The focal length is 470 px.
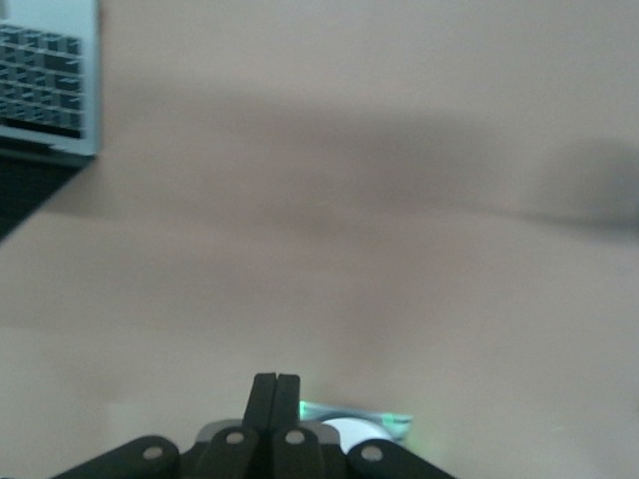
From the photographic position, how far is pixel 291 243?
56.1 cm

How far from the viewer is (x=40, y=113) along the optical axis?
1.574 ft

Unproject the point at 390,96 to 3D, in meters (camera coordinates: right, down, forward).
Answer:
(0.073, -0.149, 0.485)

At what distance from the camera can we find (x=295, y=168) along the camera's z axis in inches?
20.45

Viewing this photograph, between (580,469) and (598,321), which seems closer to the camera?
(598,321)

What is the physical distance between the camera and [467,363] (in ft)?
2.123

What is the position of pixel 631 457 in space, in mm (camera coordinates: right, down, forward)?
(483, 339, 734)

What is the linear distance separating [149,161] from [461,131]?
342 mm

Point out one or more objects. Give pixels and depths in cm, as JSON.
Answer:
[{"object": "laptop", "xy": [4, 74], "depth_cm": 46.2}]

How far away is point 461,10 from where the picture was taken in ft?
1.476

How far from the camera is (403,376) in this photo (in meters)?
0.657

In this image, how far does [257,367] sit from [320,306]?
133 millimetres

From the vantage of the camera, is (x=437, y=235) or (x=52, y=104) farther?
(x=437, y=235)

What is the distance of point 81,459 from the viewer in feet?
2.392

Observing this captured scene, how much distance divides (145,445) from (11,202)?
38.3 centimetres

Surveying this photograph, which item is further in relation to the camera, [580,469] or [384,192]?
[580,469]

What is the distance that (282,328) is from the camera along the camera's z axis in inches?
24.29

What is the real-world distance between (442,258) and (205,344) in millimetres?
330
